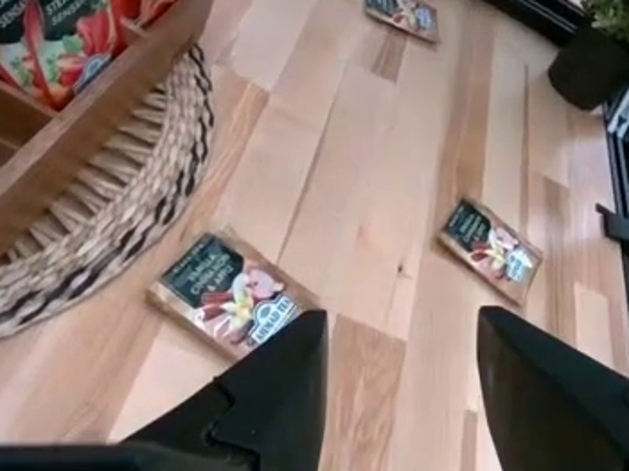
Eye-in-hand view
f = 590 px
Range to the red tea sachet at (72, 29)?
around 10.5 in
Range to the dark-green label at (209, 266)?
around 12.3 in
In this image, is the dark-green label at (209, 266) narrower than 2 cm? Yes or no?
no
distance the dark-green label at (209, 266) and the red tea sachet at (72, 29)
around 5.2 in
